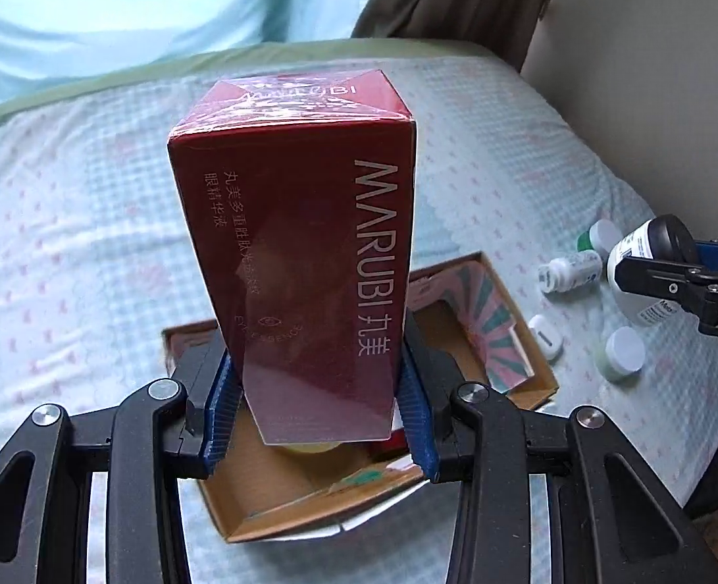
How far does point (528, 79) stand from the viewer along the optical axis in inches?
38.74

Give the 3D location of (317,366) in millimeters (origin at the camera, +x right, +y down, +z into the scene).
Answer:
(-10, 19, 101)

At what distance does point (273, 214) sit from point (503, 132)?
0.730 metres

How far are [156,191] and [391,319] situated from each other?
0.462 meters

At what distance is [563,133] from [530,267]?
0.411 m

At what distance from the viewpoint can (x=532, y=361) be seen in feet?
1.235

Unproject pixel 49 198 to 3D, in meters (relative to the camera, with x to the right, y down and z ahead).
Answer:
(-0.400, -0.102, 0.403)

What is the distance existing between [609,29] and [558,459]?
1.076 m

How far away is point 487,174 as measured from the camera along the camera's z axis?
0.614 meters

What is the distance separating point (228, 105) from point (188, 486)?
0.365 metres

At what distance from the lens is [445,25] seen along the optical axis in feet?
2.745

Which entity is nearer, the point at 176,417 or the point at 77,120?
the point at 176,417

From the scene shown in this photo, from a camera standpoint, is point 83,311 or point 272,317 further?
point 83,311

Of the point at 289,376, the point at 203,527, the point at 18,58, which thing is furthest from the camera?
the point at 18,58

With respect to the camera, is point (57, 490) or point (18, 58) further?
point (18, 58)

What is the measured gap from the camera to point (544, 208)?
2.010 feet

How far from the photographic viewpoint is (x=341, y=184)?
0.223 ft

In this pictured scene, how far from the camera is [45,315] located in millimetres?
348

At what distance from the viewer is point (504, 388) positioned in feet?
1.371

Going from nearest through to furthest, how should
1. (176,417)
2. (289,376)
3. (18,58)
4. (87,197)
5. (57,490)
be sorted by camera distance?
(57,490) < (176,417) < (289,376) < (87,197) < (18,58)

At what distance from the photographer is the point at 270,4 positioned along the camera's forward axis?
776 millimetres

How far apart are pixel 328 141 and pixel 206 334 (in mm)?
286

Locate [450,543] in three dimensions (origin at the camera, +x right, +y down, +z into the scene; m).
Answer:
(0.099, 0.267, 0.358)
